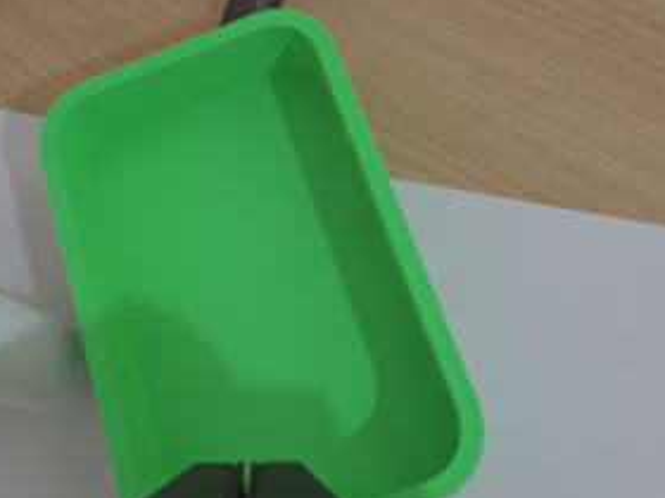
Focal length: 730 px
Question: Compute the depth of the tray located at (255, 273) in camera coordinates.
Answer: 16.5 cm

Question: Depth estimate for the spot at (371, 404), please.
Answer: 15.3 cm

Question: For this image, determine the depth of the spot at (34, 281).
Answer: 17.6 cm

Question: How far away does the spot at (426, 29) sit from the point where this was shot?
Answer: 18.5 cm

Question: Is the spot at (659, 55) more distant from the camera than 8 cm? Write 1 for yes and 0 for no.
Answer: 1

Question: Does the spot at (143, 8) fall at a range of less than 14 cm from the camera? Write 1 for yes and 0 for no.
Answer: 0

